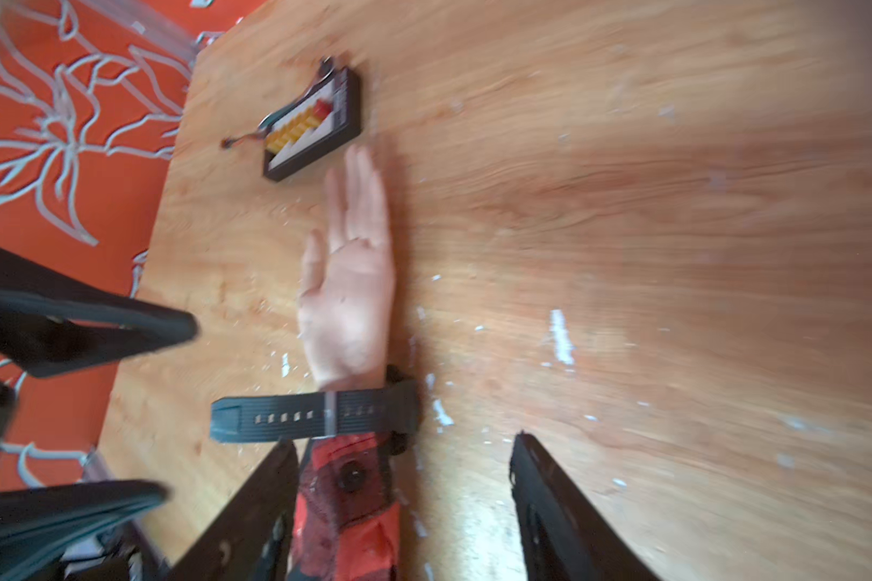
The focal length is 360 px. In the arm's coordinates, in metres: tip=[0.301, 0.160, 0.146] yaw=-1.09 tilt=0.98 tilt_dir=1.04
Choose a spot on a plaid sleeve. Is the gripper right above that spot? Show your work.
Plaid sleeve: at (346, 508)
Where the gripper would land: (558, 418)
Offset right in the image: about -0.096 m
Offset up in the image: about -0.044 m
Image right, in the arm's axes = (cos(yaw), sin(yaw)) = (cos(-1.09), sin(-1.09)) = (0.462, -0.887)
Image up, in the arm's axes = (-sin(yaw), cos(yaw)) = (0.887, 0.462)
Move = offset right * image right + offset up * image up = -0.096 * (0.462, -0.887) + (-0.044) * (0.887, 0.462) = (-0.083, 0.065) m
New position = tip + move = (0.301, 0.160) + (-0.083, 0.065) = (0.218, 0.225) m
Length of the move = sqrt((-0.083)^2 + 0.065^2) = 0.105 m
Lined up (within 0.02 m)? 0.105 >= 0.02, so no
